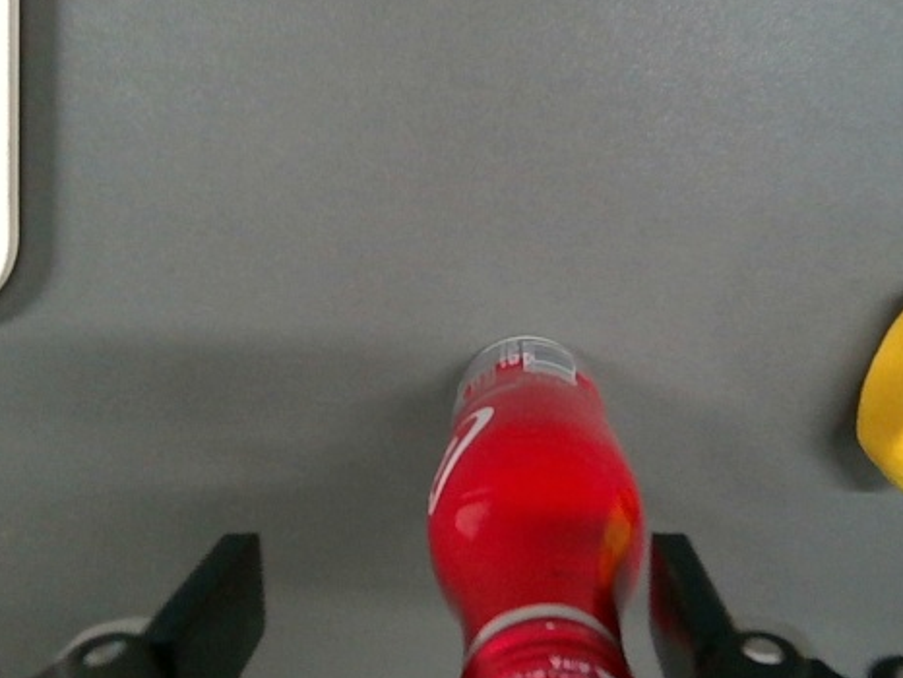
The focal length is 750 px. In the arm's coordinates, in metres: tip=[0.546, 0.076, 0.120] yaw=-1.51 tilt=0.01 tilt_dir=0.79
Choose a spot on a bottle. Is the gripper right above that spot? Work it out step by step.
Bottle: pixel (533, 500)
Where the gripper would land: (446, 555)
Offset right in the image ≈ 0.018 m
Offset up in the image ≈ 0.017 m
Image right, in the arm's axes = (cos(yaw), sin(yaw)) = (cos(-1.51), sin(-1.51)) = (0.061, -0.998)
Image up, in the arm's axes = (-sin(yaw), cos(yaw)) = (0.998, 0.061)
Move = offset right × image right + offset up × image up = 0.018 × (0.061, -0.998) + 0.017 × (0.998, 0.061) = (0.018, -0.017) m
Goal = tip + move = (0.546, 0.076) + (0.018, -0.017) = (0.564, 0.059) m
Length of the move = √(0.018² + (-0.017)²) = 0.025 m
Lined up (within 0.02 m)? 0.025 ≥ 0.02, so no
